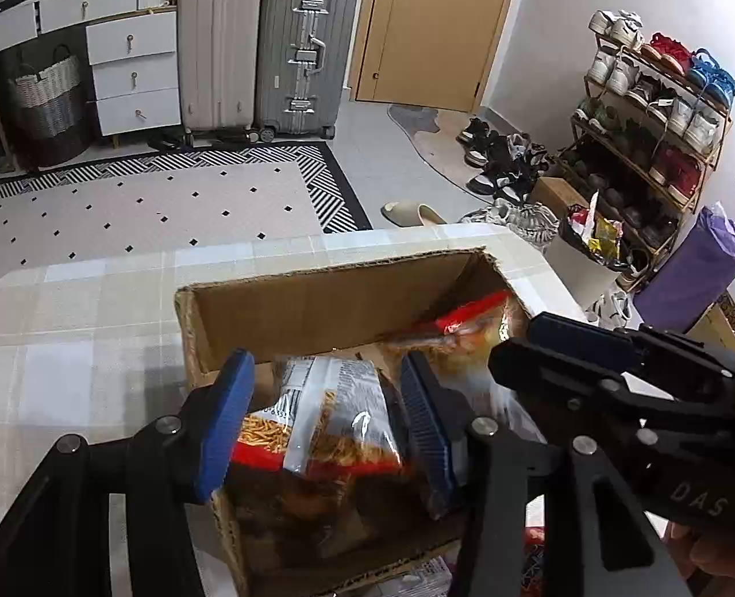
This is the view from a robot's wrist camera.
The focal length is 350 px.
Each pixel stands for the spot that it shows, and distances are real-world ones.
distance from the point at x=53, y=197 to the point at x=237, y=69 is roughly 39 inches
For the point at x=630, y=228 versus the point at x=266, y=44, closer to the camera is the point at x=266, y=44.
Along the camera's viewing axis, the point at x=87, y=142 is 49 inches out.
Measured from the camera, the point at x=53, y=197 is 39 inches away.
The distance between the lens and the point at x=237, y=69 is 47 inches.
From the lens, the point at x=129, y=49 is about 36 inches away.
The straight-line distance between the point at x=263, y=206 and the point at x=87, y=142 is 45 inches.
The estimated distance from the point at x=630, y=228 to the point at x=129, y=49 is 96 inches.
